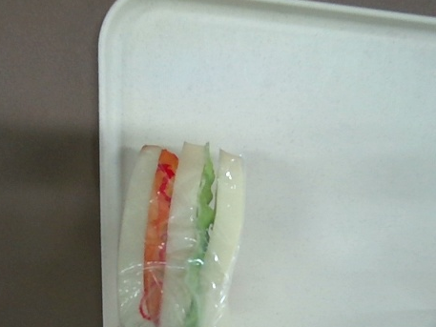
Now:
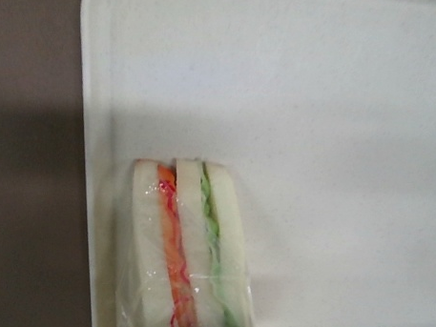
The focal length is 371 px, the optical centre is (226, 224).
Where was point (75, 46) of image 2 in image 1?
[92, 71]
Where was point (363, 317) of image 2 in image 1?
[341, 304]
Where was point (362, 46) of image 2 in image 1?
[332, 69]
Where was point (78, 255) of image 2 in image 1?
[91, 249]
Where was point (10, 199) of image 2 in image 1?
[33, 200]
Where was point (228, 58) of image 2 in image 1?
[220, 80]
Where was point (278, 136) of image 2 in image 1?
[263, 145]
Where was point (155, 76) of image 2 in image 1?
[159, 95]
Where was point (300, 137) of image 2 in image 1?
[282, 146]
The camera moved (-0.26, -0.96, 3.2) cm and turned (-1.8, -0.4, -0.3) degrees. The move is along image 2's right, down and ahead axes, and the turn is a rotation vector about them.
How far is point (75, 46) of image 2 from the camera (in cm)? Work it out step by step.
Match in image 1: (92, 71)
Lens distortion: small
With the camera's turn undone = (92, 71) rotated by (1.8, 0.4, 0.3) degrees = (94, 57)
Parallax in x = 94 − 75 = 19 px
Pixels from centre = 94 − 226 = -132 px
Depth = (focal length × move right − pixels from centre × move ahead) / parallax = (371 × (-0.26) − (-132) × 3.2) / 19 = (-96.46 − (-422.4)) / 19 = 325.94 / 19 = 17.2 cm
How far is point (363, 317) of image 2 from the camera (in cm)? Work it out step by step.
Match in image 1: (341, 304)
Lens distortion: small
With the camera's turn undone = (341, 304) rotated by (1.8, 0.4, 0.3) degrees = (343, 293)
Parallax in y = 293 − 317 = -24 px
Pixels from centre = 293 − 224 = 69 px
Depth = (focal length × move down − pixels from centre × move ahead) / parallax = (371 × (-0.96) − 69 × 3.2) / (-24) = (-356.16 − 220.8) / (-24) = -576.96 / (-24) = 24.0 cm
